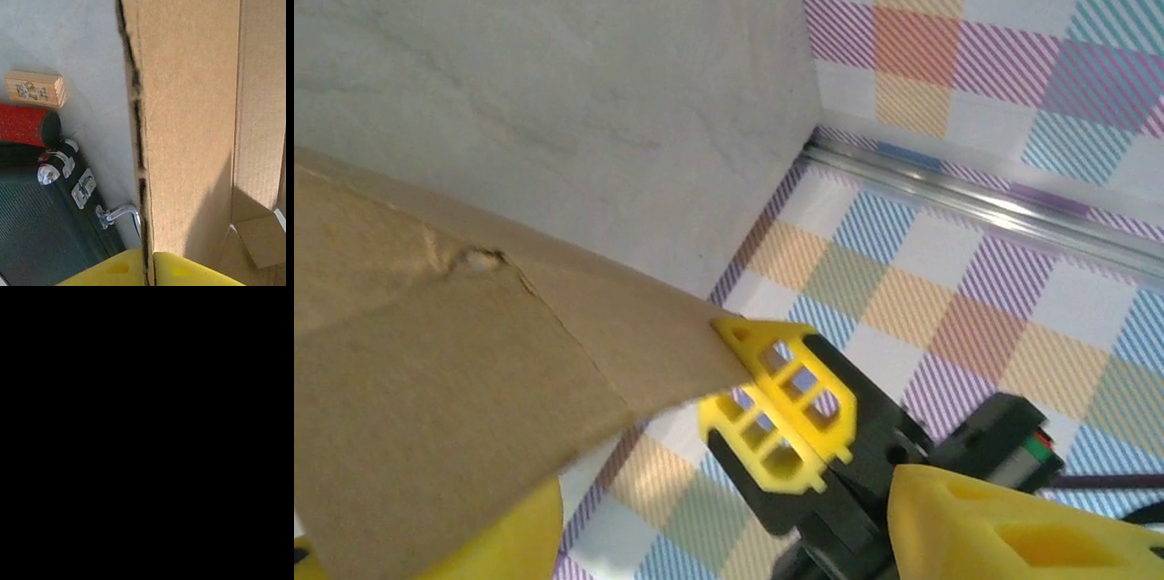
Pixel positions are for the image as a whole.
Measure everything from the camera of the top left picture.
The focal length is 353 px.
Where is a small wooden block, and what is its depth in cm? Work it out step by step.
Location: (36, 87)
Opposite edges: (6, 86), (64, 91)
Apparent size = √((64 - 6)² + (91 - 86)²) = 58 px
Real size ≈ 6.1 cm
Depth = focal length · real size / apparent size = 353 · 6.1 / 58 = 37.1 cm
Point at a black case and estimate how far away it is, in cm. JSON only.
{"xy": [13, 214], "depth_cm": 39.9}
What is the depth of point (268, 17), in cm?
20.8
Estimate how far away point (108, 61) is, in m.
0.318
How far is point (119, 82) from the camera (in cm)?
32.6
